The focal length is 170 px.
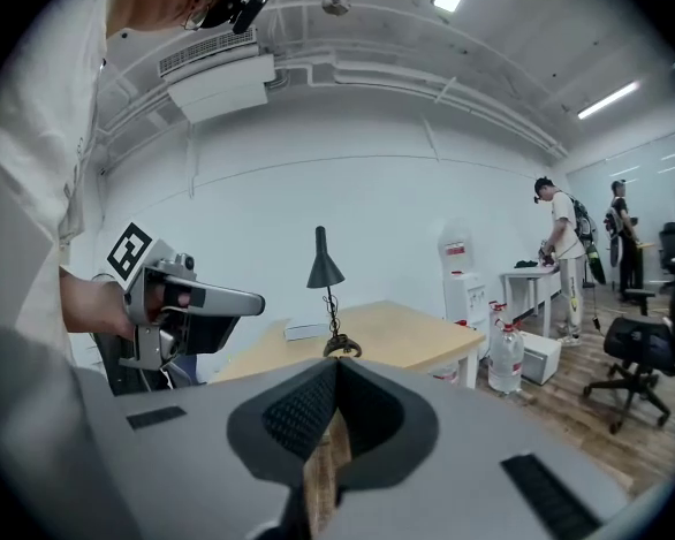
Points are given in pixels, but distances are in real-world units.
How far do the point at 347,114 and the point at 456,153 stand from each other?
1.386 m

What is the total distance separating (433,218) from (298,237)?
131.6cm

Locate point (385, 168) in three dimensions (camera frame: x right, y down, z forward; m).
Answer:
(0.467, -1.006, 1.554)

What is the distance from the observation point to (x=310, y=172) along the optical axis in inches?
58.62

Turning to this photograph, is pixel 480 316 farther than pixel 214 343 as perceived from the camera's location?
Yes

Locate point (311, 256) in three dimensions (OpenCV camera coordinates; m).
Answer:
(-0.218, -0.117, 1.452)

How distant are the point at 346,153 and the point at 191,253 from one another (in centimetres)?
174.8

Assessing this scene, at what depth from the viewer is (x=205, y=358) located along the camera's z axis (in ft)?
4.352

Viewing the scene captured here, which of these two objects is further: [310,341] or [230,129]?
[230,129]

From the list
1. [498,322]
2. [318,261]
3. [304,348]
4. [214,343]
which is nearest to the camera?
[214,343]

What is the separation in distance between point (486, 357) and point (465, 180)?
77.21 inches

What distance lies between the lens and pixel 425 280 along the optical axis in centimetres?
153.4

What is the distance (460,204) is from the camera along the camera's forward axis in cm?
161.6

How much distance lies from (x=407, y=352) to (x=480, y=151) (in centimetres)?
284.8

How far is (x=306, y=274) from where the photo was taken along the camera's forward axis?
1442mm

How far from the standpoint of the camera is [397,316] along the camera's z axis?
0.972 meters

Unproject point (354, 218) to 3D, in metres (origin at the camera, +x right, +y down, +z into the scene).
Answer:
(0.146, -0.459, 1.500)

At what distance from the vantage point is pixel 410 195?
1562 millimetres

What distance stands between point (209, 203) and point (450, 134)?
114.64 inches

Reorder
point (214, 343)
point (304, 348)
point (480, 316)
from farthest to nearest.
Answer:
point (480, 316), point (304, 348), point (214, 343)

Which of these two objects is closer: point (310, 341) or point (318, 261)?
point (318, 261)

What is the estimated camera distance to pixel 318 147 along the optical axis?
4.953 ft

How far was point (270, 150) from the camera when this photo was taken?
1.469 m
